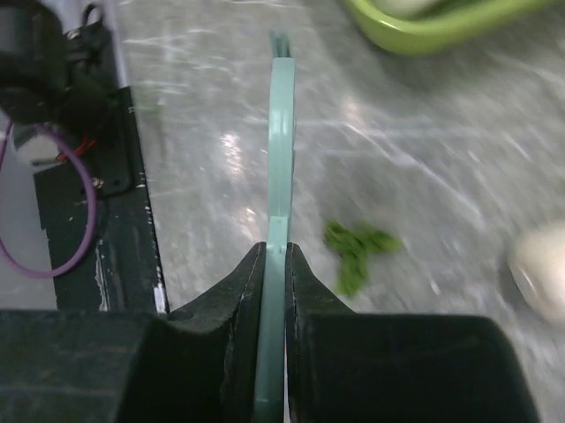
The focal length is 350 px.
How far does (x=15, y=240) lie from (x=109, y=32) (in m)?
0.26

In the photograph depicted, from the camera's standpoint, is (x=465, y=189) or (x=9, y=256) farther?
(x=9, y=256)

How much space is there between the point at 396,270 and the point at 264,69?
245 millimetres

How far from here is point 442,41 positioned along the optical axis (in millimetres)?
292

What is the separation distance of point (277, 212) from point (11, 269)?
0.39 m

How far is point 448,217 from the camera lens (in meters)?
0.32

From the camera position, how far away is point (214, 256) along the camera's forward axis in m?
0.35

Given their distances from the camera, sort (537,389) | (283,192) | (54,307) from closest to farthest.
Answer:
(283,192) → (537,389) → (54,307)

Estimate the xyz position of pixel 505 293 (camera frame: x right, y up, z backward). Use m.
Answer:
(0.192, -0.074, -0.306)

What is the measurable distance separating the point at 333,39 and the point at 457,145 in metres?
0.17

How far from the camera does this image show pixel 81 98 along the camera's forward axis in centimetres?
33.7

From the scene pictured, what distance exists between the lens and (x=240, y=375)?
0.202 ft

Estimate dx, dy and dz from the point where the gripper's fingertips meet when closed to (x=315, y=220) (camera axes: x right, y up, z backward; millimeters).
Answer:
(31, 8, -188)

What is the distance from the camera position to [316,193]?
34.1cm

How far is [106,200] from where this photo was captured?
1.214ft

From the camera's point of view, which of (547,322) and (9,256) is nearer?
(547,322)

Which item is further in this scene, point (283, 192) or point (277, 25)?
point (277, 25)

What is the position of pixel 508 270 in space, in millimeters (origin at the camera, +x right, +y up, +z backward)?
(197, -55, -307)

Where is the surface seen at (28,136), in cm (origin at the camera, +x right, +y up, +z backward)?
(-29.4, 8.3, -38.7)

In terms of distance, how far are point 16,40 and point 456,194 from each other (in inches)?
14.99

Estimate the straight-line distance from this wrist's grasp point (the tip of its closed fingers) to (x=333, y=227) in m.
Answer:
0.18

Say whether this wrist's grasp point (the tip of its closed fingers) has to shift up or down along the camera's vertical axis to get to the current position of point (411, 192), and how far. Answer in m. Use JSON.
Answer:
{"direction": "up", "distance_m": 0.035}

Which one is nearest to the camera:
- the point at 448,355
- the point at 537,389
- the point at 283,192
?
the point at 448,355

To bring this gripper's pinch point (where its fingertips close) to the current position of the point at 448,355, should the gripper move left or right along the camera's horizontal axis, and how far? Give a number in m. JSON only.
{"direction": "right", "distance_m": 0.019}

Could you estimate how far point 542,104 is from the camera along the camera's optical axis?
320mm

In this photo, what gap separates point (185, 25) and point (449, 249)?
14.39 inches

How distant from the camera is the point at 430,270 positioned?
317 millimetres
